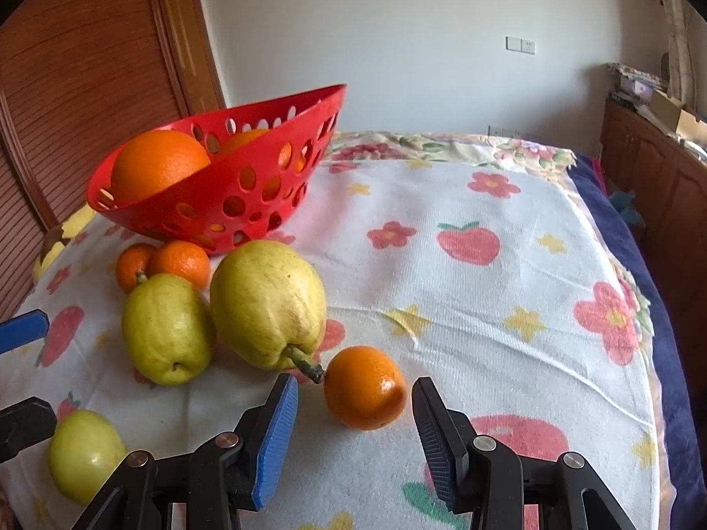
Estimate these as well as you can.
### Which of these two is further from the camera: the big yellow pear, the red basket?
the red basket

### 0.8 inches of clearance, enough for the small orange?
no

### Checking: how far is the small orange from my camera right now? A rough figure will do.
5 inches

